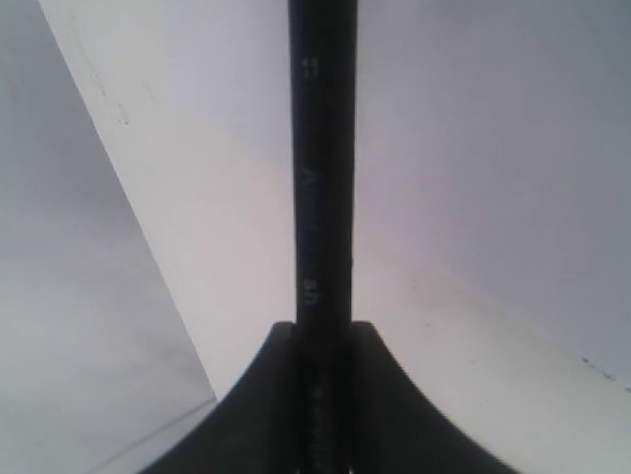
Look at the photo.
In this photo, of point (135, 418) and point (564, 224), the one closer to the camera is point (564, 224).
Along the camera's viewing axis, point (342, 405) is 10.4 cm out.
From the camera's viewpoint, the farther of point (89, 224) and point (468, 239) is point (89, 224).
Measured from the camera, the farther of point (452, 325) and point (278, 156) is point (278, 156).
